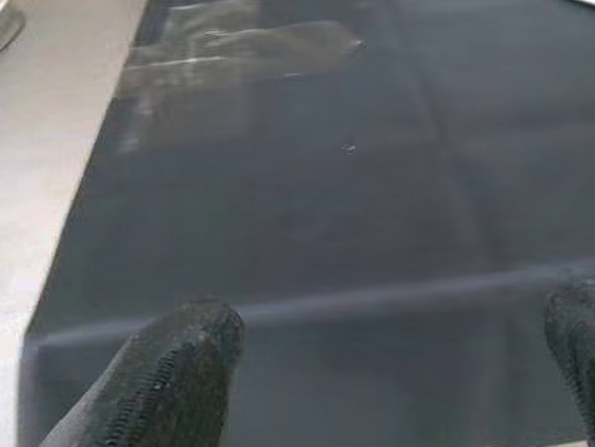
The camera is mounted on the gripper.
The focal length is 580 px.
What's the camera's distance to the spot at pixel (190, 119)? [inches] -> 14.0in
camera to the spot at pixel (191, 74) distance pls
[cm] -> 39.2cm
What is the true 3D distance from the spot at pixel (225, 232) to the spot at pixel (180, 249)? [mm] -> 22mm
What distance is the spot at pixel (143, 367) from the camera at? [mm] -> 75mm
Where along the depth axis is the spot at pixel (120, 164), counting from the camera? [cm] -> 33.4cm
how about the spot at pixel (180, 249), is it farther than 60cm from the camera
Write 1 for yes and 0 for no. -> 0
